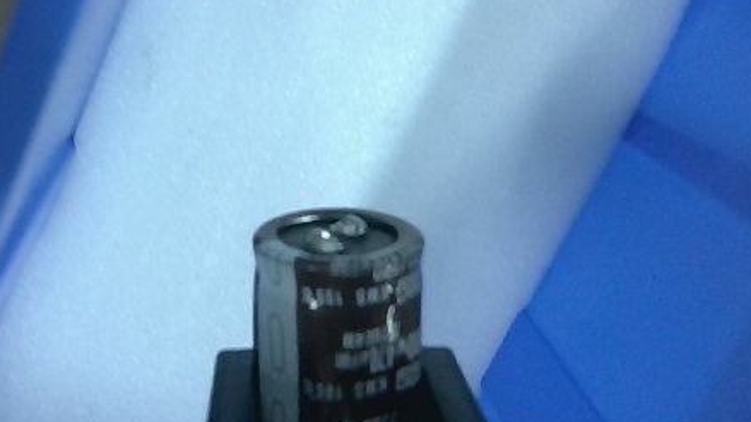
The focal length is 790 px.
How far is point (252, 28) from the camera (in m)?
0.294
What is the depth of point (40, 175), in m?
0.259
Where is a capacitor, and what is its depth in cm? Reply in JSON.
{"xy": [336, 270], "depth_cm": 13.0}
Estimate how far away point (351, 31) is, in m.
0.296
